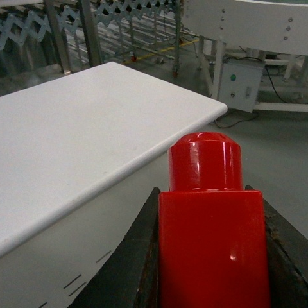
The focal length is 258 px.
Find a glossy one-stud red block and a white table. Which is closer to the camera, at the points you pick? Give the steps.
Glossy one-stud red block: pixel (211, 237), depth ≈ 7.2 cm
White table: pixel (57, 135), depth ≈ 56.1 cm
Comparison: 7.2 < 56.1
Closer to the camera: glossy one-stud red block
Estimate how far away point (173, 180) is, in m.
0.083
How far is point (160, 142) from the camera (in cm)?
53.1
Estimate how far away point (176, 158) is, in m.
0.084
